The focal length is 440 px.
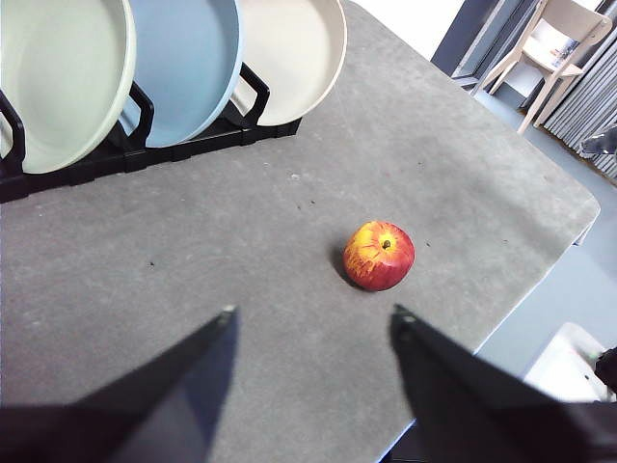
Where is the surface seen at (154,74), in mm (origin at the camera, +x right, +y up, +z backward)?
(-180, 177, -493)

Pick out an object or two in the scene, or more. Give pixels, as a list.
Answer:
- pale wooden chair [559, 40]

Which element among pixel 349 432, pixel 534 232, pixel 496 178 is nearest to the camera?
pixel 349 432

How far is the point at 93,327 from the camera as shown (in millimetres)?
351

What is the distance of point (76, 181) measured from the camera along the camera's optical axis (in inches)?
17.11

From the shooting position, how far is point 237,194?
0.508m

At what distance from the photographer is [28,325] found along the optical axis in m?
0.335

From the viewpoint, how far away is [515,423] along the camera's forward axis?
0.227 ft

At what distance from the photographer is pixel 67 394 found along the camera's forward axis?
0.315 metres

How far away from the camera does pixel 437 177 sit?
704 millimetres

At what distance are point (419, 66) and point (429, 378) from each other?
994 mm

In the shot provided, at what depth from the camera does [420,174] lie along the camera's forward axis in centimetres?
69.0

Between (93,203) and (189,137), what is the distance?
0.112m

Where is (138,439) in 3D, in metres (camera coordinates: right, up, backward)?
(-0.030, -0.035, -0.074)

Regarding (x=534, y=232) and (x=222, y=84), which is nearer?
(x=222, y=84)

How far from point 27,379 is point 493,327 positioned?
469 mm

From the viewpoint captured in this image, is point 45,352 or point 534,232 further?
point 534,232

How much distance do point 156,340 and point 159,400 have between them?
306 millimetres
